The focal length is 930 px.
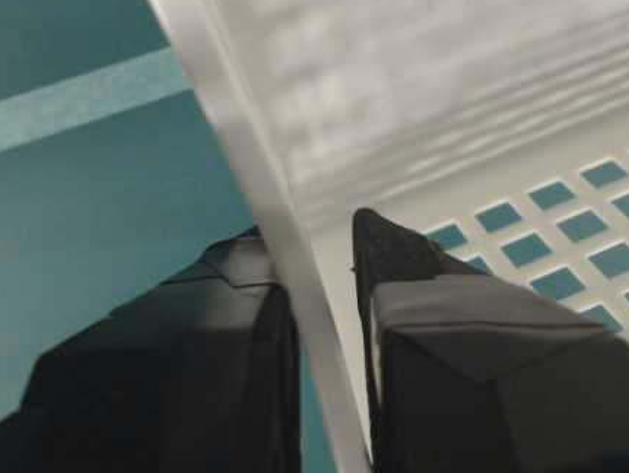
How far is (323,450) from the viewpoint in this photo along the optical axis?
0.32m

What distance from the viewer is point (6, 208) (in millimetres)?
241

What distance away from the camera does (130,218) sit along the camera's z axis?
25.3 cm

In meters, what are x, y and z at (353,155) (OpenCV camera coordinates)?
(0.011, -0.022, 0.249)

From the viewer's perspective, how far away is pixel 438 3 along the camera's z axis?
0.23 metres

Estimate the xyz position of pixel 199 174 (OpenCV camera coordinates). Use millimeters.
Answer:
(-31, -17, 253)

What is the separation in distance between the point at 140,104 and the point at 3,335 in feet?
0.25

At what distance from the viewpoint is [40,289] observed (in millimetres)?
256

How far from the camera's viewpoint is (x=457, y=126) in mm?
253

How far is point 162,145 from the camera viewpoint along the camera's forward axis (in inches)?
9.67

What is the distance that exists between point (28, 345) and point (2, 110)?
0.07 meters

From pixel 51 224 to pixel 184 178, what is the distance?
0.04 m

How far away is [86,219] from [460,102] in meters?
0.10

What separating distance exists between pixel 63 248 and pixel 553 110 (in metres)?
0.14

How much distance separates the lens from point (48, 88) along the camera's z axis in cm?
22.9

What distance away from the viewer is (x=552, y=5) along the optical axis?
0.798ft

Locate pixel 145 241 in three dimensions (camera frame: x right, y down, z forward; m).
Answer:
(-0.047, 0.001, 0.258)

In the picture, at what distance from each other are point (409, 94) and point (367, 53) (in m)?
0.02
